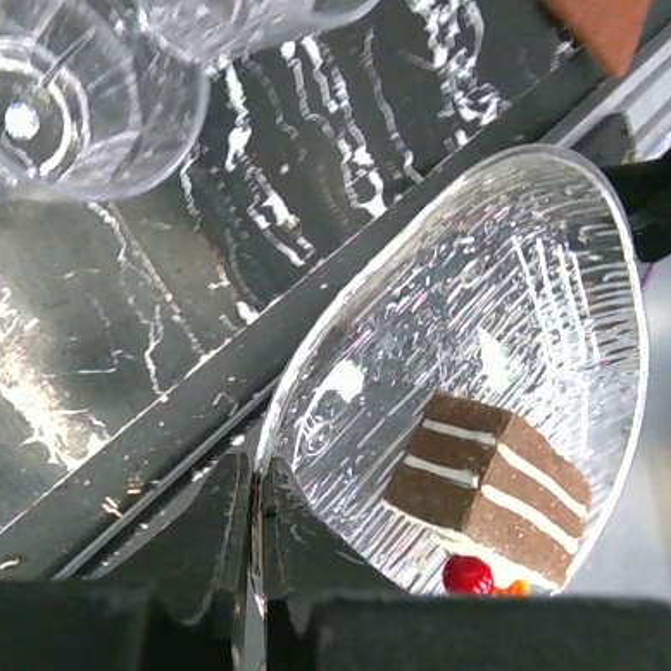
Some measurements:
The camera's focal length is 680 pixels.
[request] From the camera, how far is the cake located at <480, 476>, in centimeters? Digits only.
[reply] 16.4
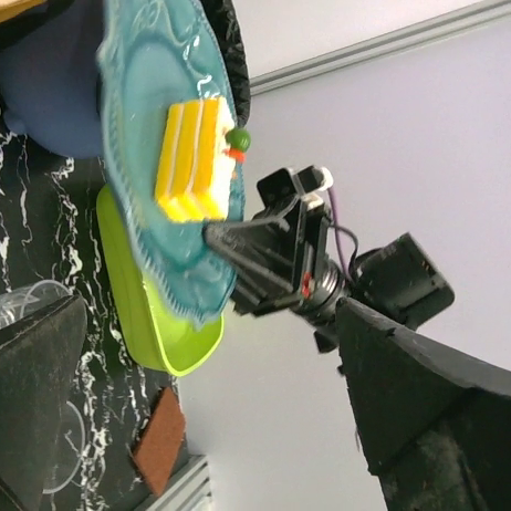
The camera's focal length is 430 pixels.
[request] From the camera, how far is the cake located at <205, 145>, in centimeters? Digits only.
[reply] 23.7
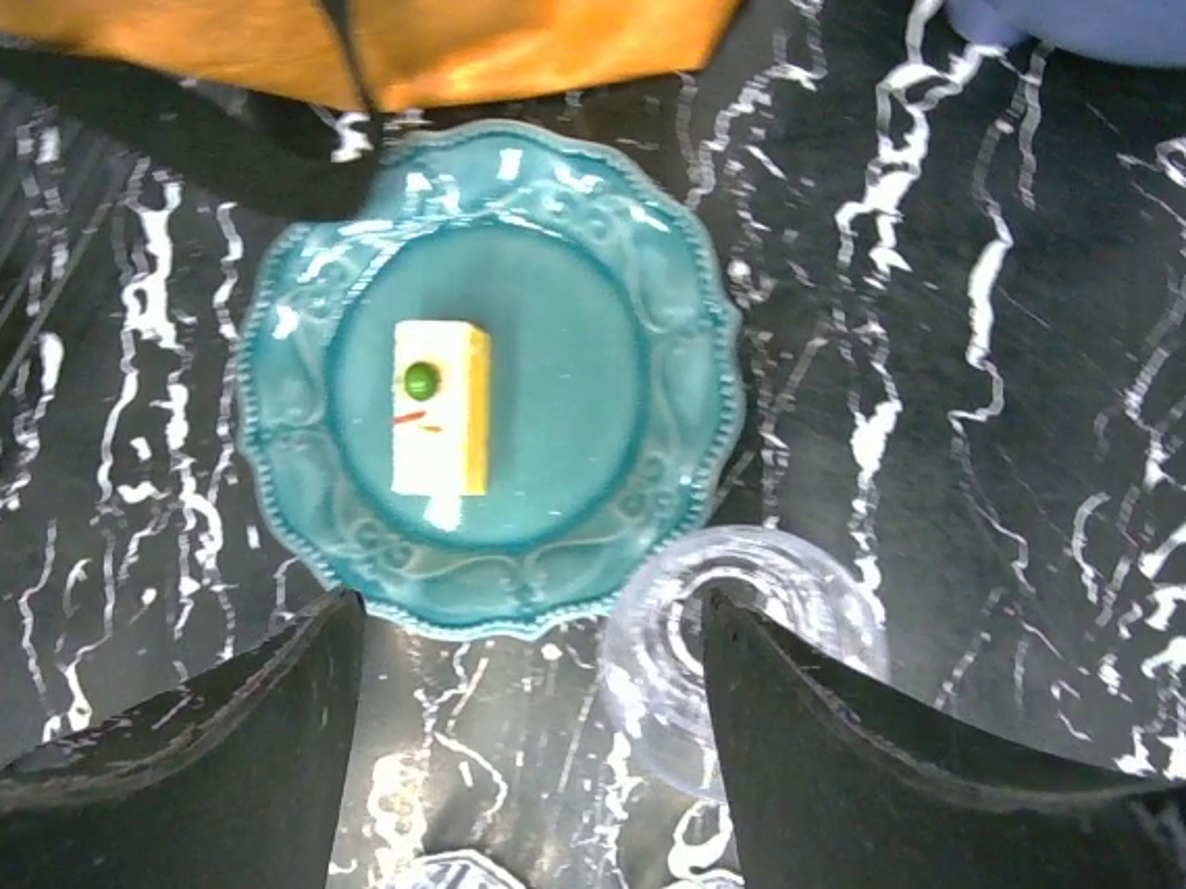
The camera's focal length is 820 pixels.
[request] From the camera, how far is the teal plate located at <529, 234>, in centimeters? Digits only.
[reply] 33.1
